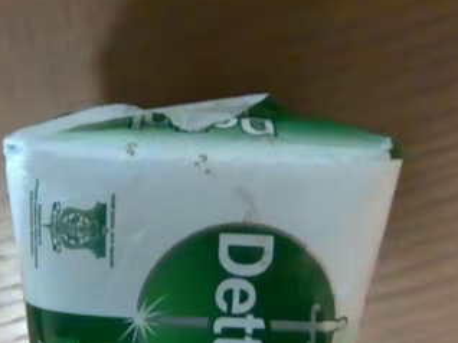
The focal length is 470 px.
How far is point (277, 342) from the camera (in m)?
0.062
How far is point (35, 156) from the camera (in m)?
0.058
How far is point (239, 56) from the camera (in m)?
0.094
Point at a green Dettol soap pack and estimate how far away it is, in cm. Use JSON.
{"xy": [200, 209], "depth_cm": 5.8}
